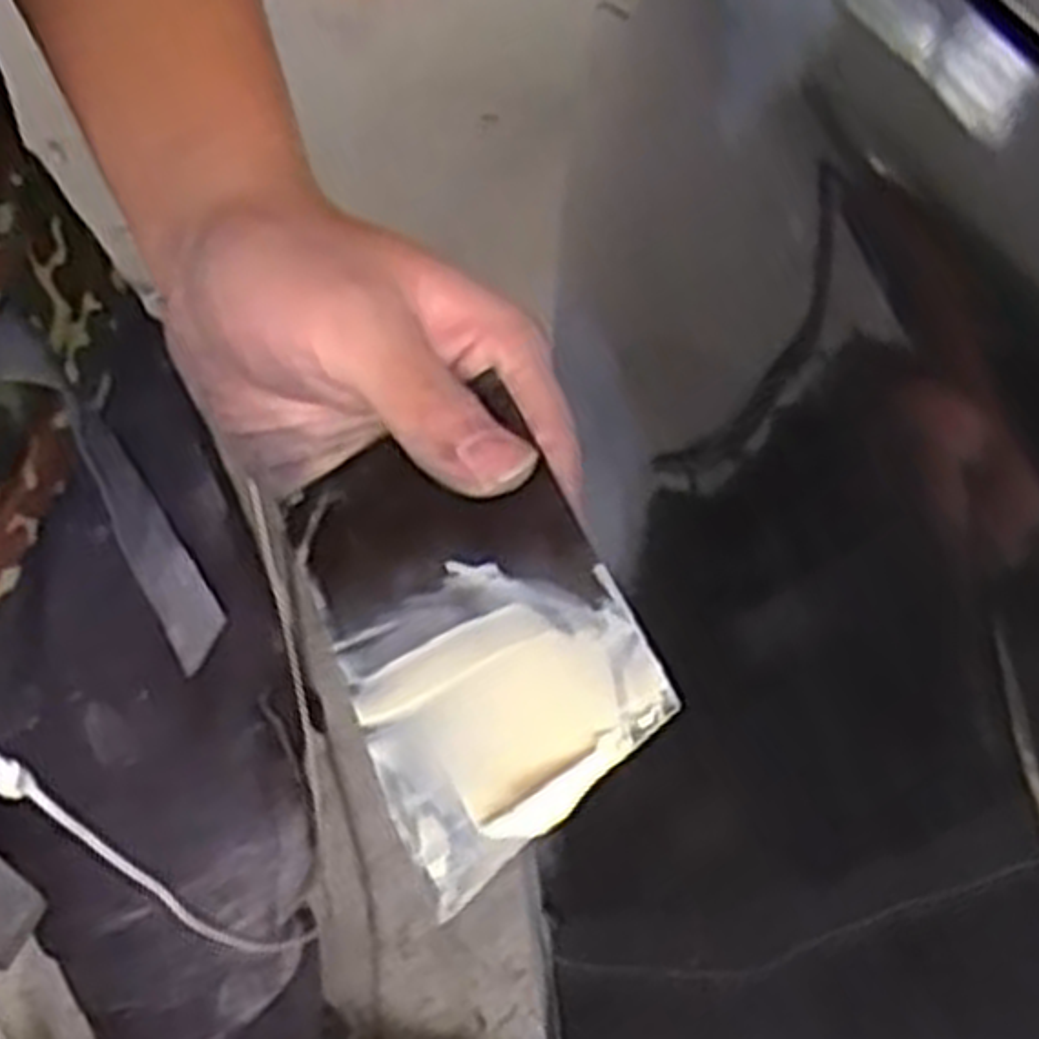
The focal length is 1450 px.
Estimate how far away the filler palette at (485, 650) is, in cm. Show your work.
Edge pixels: (368, 445), (558, 827)
True span ≈ 9.9 cm
Span in the image = √((558 - 368)² + (827 - 445)²) = 427 px
Depth = focal length × true span / span in the image = 1450 × 9.9 / 427 = 33.6 cm
